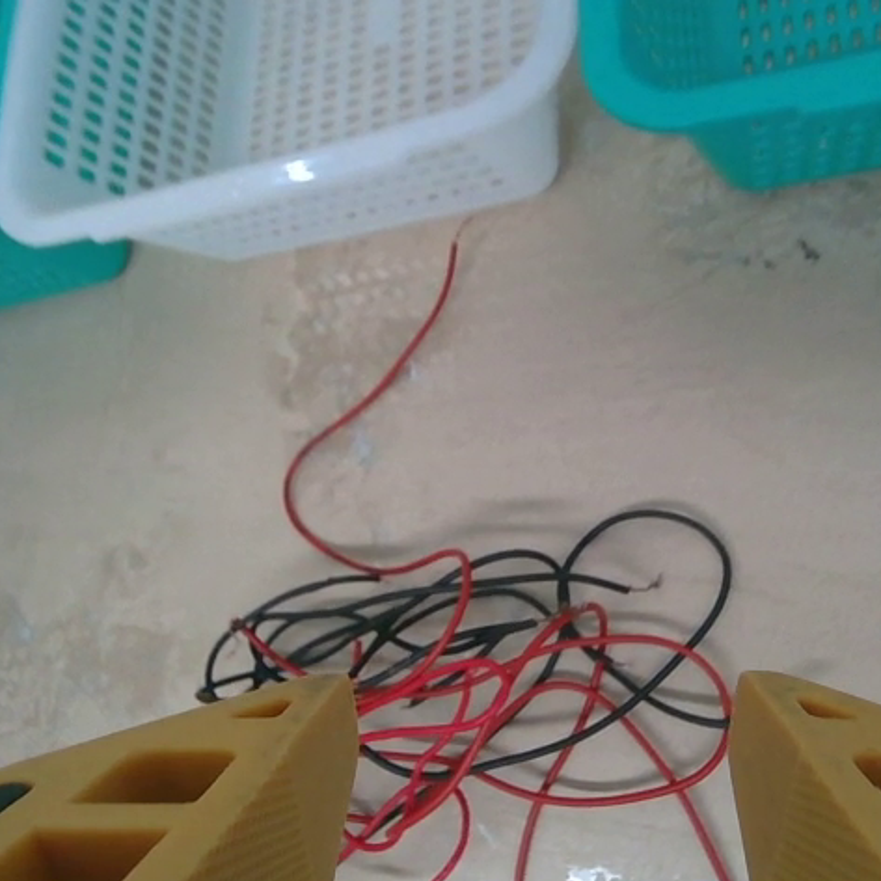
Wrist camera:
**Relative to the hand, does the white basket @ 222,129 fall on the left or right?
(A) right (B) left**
B

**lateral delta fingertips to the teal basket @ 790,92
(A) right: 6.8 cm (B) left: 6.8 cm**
A

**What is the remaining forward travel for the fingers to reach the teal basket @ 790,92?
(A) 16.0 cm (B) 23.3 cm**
A

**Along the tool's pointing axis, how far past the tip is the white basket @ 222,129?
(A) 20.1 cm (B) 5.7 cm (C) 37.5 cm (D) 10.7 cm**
C

